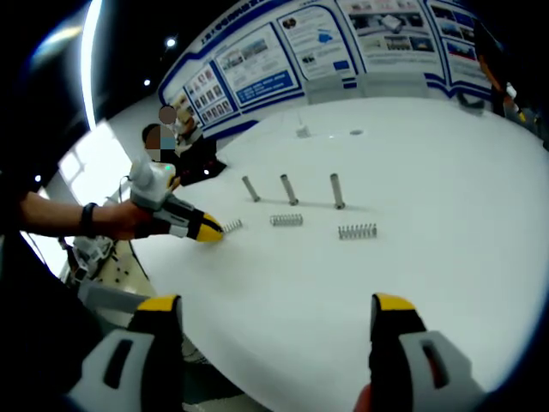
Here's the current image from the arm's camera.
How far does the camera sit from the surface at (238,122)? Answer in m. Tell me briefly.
The camera is 2.80 metres from the surface at (238,122).
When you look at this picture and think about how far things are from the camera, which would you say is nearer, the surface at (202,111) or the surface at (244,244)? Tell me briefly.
I'd say the surface at (244,244).
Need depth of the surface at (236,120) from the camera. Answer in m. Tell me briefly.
About 2.79 metres from the camera.
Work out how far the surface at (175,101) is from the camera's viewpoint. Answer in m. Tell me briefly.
Estimated at 3.04 metres.
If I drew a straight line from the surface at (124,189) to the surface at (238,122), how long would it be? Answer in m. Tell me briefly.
Approximately 2.89 metres.
